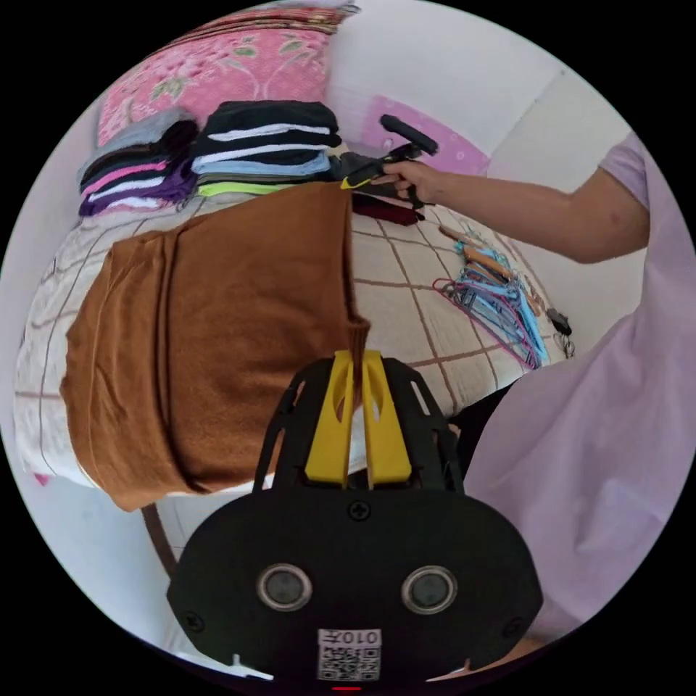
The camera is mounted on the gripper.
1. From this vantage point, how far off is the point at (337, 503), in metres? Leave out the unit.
0.048
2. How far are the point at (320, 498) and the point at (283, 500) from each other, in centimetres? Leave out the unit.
1.1
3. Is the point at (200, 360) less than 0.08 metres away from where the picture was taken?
no
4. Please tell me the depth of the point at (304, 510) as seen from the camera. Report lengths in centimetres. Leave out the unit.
4.6
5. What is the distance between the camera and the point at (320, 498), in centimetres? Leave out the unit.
4.9
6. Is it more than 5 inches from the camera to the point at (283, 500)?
no
